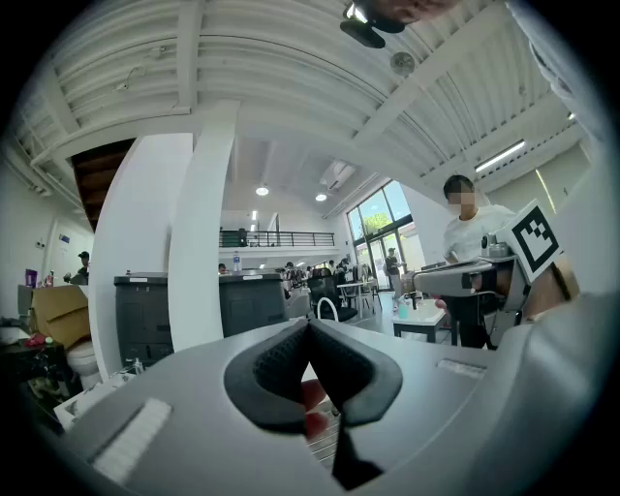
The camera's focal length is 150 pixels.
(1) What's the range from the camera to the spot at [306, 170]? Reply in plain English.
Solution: 5.58 metres.
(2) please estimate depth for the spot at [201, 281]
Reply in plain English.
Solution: The depth is 0.59 metres.
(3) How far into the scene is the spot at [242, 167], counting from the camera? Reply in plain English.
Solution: The spot at [242, 167] sits about 5.03 metres away.
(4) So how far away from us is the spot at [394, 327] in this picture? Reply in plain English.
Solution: It's about 1.14 metres away.
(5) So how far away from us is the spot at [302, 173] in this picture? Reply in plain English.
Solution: Its depth is about 5.76 metres.
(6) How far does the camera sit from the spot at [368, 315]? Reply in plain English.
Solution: I'd say 3.09 metres.
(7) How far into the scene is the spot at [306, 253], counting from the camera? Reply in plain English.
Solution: The spot at [306, 253] sits about 6.72 metres away.
